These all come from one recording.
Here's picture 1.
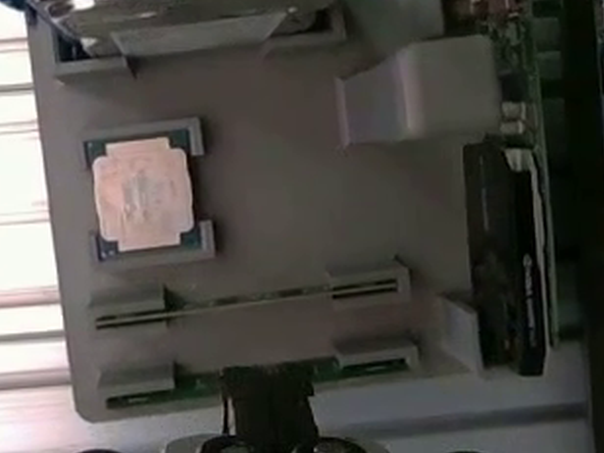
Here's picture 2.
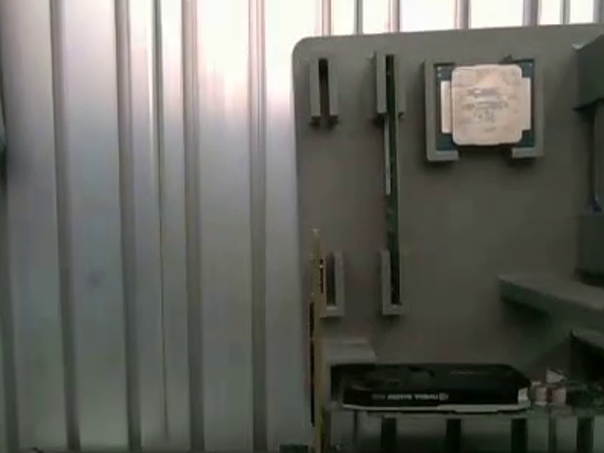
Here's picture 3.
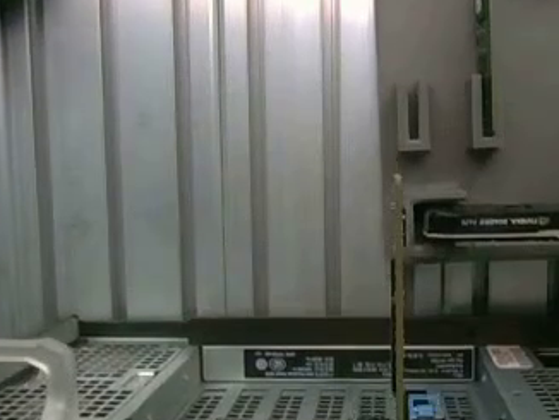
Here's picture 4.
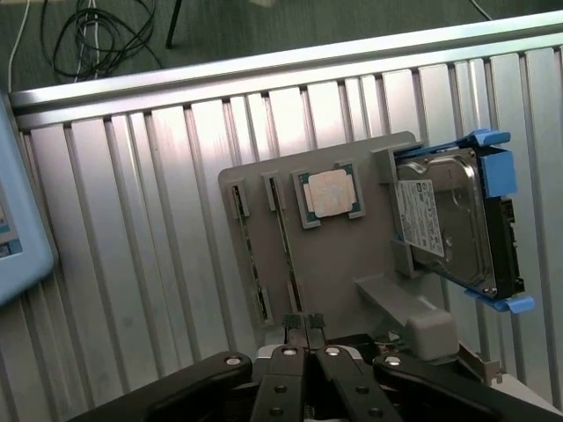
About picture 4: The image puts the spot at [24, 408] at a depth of 354 millimetres.
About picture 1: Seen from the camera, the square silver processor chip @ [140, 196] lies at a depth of 337 millimetres.
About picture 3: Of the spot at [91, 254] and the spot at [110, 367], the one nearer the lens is the spot at [110, 367].
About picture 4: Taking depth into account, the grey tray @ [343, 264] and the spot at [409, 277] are 73 millimetres apart.
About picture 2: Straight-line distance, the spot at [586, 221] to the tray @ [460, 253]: 69 millimetres.
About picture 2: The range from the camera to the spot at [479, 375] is 296 millimetres.
